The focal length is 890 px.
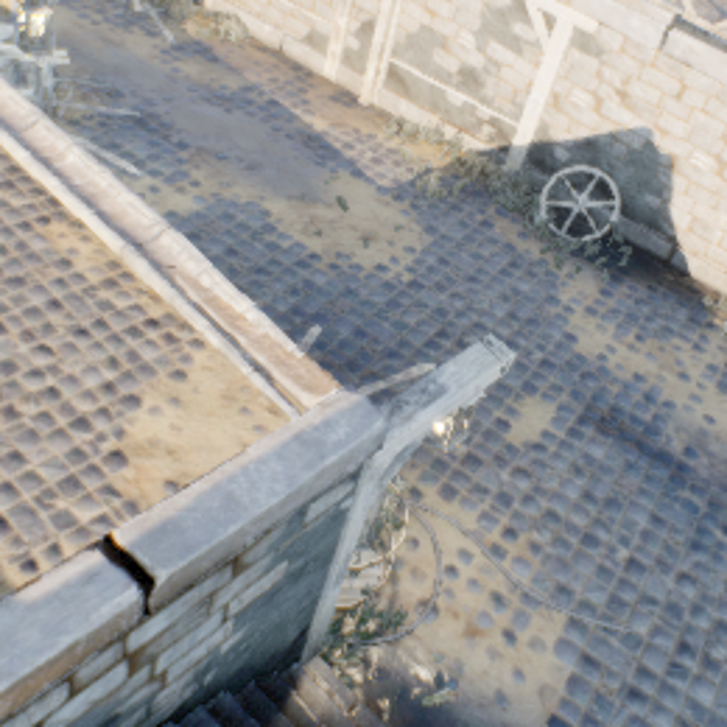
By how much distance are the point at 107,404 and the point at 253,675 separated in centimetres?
269

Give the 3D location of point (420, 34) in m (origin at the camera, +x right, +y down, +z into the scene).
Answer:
(0.95, -5.21, 13.61)

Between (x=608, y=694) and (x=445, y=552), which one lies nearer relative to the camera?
(x=608, y=694)

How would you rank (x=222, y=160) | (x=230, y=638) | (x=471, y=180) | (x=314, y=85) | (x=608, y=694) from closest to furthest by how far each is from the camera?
(x=230, y=638), (x=608, y=694), (x=222, y=160), (x=471, y=180), (x=314, y=85)

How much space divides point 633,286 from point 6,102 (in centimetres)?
874

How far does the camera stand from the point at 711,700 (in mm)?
8326

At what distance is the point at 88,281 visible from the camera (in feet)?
19.3

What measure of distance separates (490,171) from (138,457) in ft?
32.8

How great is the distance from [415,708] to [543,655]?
1.33m

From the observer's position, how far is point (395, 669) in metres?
8.02

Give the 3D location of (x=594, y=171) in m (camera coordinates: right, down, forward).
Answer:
(3.54, -2.94, 13.02)

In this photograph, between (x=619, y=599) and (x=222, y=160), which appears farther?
(x=222, y=160)

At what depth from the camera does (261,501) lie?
4.96 m

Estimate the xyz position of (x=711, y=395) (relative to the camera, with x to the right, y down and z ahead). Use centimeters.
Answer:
(457, 39, 1127)

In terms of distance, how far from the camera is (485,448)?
9.92m

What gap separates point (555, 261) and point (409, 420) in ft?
23.7

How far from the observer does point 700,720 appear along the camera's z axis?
322 inches

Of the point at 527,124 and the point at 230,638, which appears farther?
the point at 527,124

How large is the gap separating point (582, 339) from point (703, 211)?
2.95 metres

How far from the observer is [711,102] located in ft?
37.8

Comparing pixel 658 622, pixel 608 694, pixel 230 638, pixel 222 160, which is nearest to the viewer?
pixel 230 638

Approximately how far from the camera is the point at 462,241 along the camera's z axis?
12.5m

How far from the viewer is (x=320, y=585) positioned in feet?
22.1
